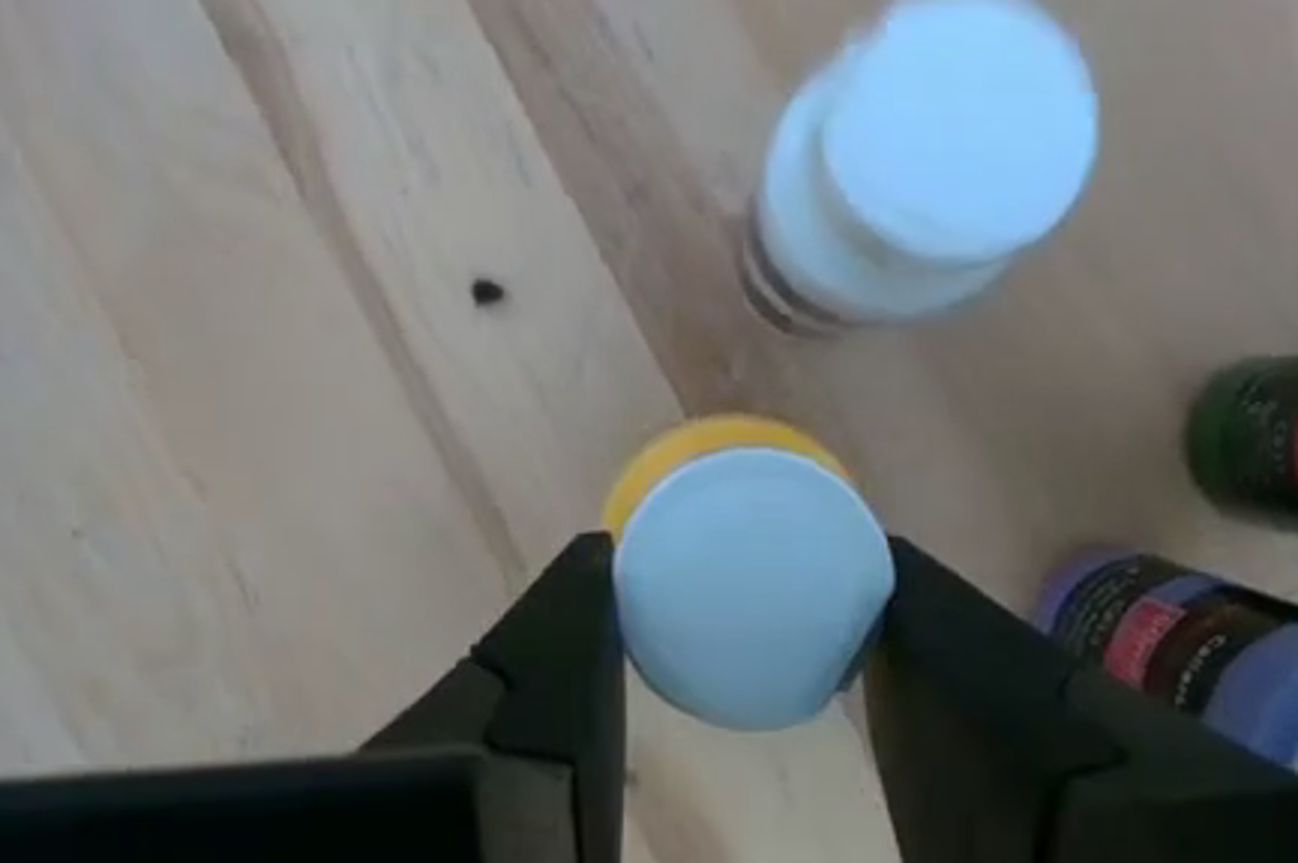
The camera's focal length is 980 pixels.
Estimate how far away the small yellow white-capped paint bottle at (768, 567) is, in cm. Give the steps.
Real size: about 2.5 cm
Endpoints: (615, 593), (887, 548)
Size in the image = sqrt((887 - 615)^2 + (593 - 548)^2) = 276 px
Distance from the camera = focal length * real size / size in the image = 980 * 2.5 / 276 = 8.9 cm
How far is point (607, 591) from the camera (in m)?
0.089
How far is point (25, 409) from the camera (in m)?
0.191
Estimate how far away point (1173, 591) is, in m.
0.155
